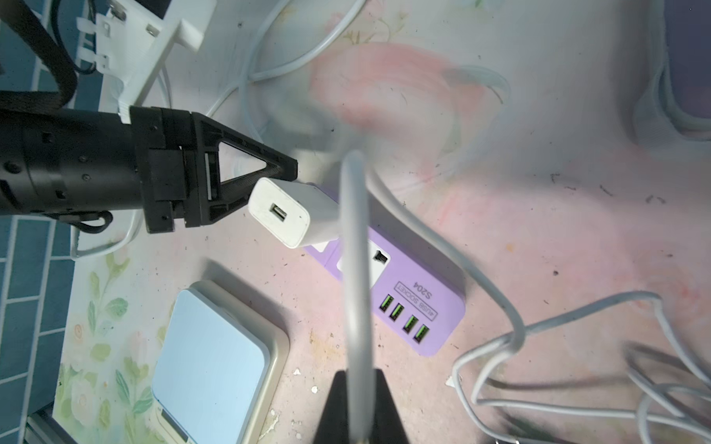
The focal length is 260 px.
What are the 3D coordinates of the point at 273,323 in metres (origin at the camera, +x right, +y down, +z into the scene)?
(-0.085, 0.098, 0.269)

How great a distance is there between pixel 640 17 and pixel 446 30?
0.12 m

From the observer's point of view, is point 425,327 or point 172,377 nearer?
point 425,327

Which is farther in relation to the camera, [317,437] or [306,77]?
[306,77]

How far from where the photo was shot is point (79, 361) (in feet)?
1.29

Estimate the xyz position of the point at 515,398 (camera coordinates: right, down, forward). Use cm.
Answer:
(11.6, 12.0, 19.0)

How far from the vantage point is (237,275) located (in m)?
0.29

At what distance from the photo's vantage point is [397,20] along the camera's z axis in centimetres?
24.4

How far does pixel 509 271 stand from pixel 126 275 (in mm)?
465

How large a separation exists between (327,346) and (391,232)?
11.7cm

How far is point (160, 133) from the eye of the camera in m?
0.15

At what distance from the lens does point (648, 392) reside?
0.16 meters

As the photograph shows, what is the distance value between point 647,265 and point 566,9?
0.577 feet

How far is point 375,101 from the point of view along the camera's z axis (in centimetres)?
24.6

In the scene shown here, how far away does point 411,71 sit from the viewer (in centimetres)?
23.6

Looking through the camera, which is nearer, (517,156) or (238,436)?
(517,156)

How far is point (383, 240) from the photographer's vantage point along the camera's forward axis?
20.4 centimetres

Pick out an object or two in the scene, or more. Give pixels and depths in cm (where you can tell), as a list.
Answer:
- white adapter (298, 226): 15.9 cm
- white cable (354, 250)
